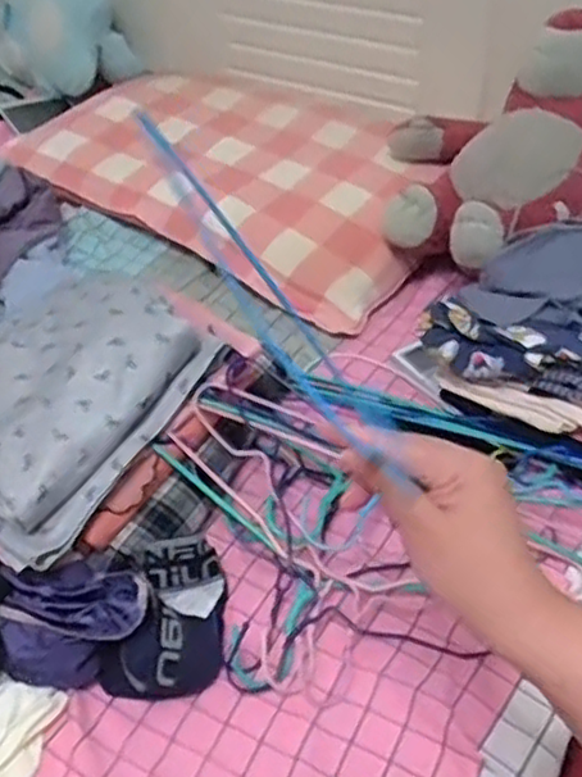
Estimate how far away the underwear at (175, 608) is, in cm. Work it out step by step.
Edge pixels: (162, 540), (162, 699)
True size ~ 13.5 cm
Apparent size = 699 - 540 = 159 px
Focal length ~ 820 px
Distance from the camera = focal length * true size / apparent size = 820 * 13.5 / 159 = 69.6 cm
